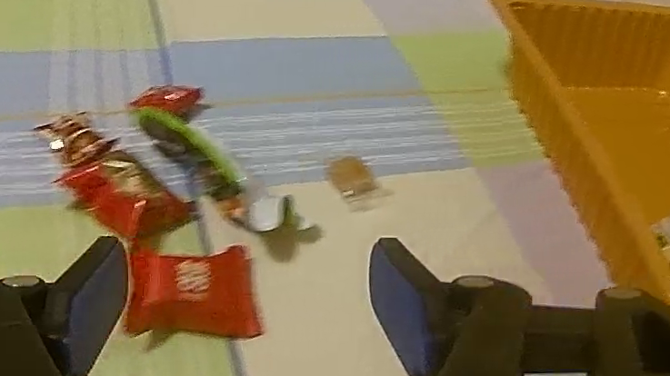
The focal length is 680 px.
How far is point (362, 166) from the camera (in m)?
0.384
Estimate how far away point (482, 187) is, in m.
0.392
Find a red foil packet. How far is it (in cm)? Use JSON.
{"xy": [205, 296], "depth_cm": 29.5}
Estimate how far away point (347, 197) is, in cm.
37.9
